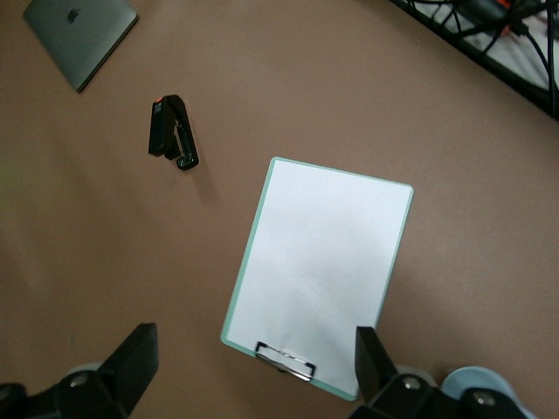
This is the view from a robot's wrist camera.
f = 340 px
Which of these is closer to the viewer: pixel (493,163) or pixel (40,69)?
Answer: pixel (493,163)
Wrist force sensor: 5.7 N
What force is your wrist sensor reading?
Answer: My wrist force sensor reads 5.7 N.
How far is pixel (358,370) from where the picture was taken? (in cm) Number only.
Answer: 14.2
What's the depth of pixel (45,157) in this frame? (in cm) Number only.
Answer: 74.0
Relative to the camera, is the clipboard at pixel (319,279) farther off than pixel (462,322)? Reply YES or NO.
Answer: YES.
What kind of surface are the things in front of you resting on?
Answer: They are resting on a plain, smooth brown surface.
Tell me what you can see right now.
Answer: I can see a white clipboard with a metal clip, a small black stapler, the corner of a grey laptop, some black cables at the top right, and black gripper parts along the bottom edge.
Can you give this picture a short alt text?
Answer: A white clipboard with a pale green edge, a black stapler and part of a grey laptop on a brown surface, seen from above.
